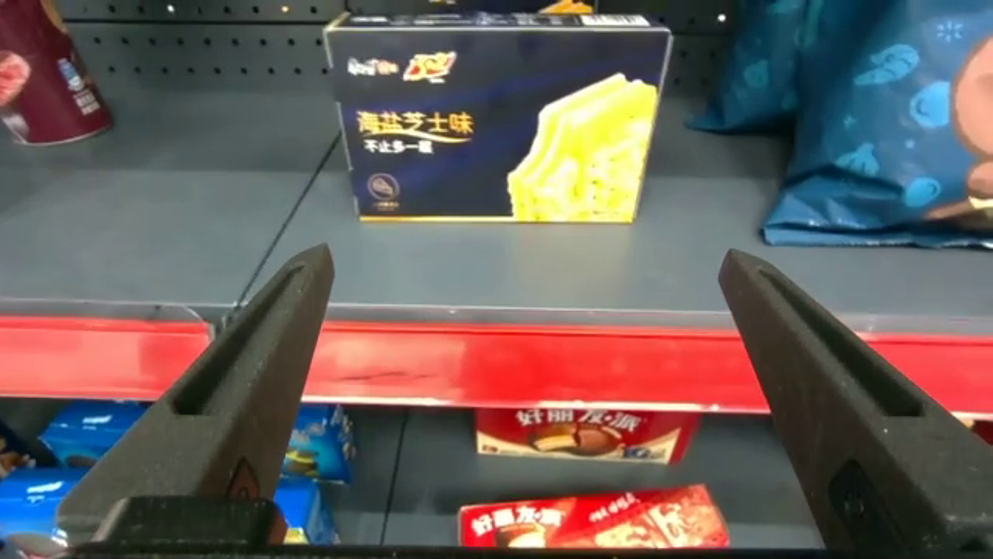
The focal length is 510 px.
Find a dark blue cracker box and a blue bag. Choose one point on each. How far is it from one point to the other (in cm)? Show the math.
Dark blue cracker box: pixel (498, 103), depth ≈ 26.2 cm
Blue bag: pixel (891, 165), depth ≈ 25.8 cm
Offset in the image plane ≈ 20.3 cm
Depth offset = 26.2 - 25.8 = 0.4 cm
Distance = √(offset in the image plane² + depth offset²) = √(20.3² + 0.4²) = 20.3 cm
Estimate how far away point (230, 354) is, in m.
0.087
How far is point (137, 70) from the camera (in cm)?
48.0
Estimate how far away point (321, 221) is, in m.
0.303
